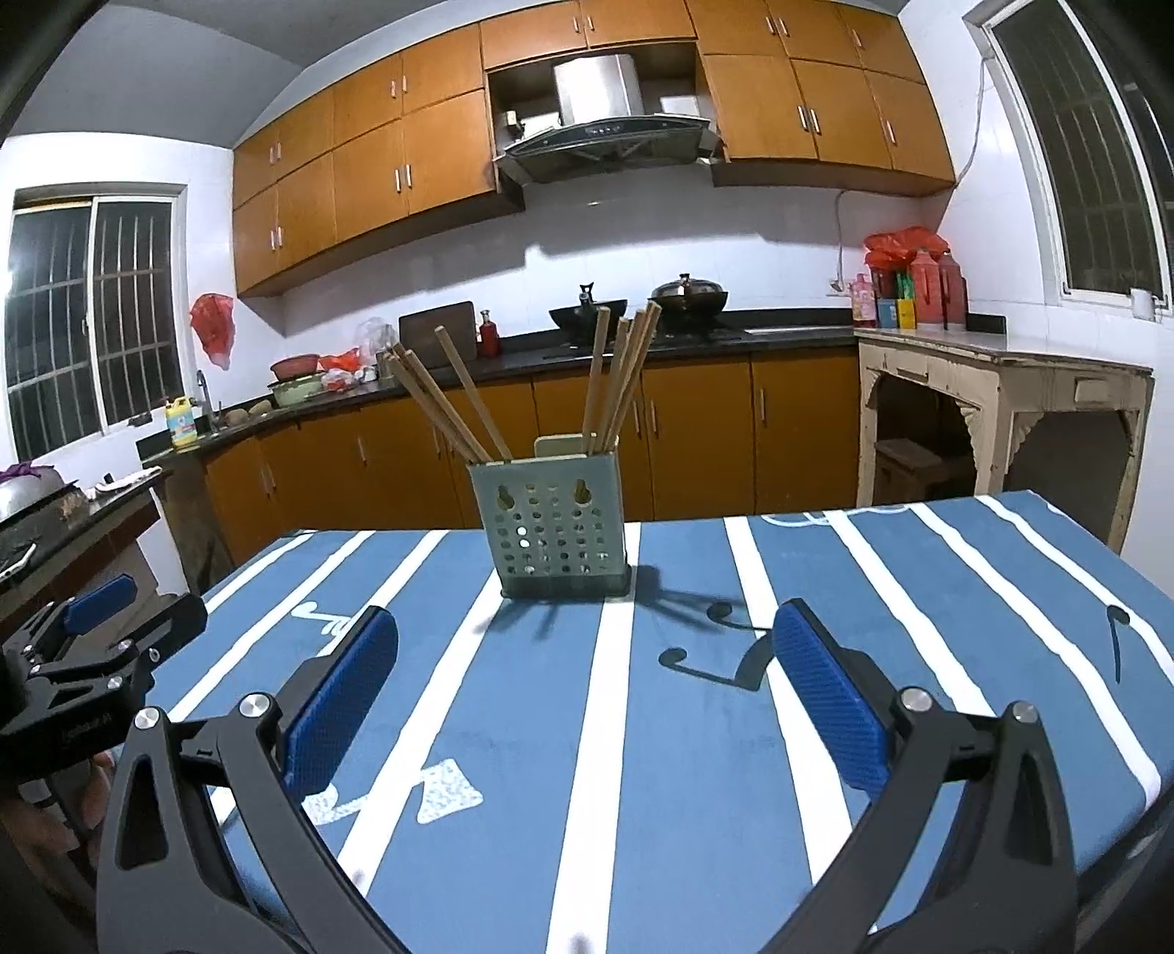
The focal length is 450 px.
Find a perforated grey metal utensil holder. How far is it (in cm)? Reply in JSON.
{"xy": [552, 511], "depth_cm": 39.8}
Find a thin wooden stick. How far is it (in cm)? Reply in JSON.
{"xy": [593, 389], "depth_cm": 33.3}
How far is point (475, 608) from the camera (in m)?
0.42
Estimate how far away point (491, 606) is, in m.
0.43
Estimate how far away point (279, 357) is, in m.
2.22
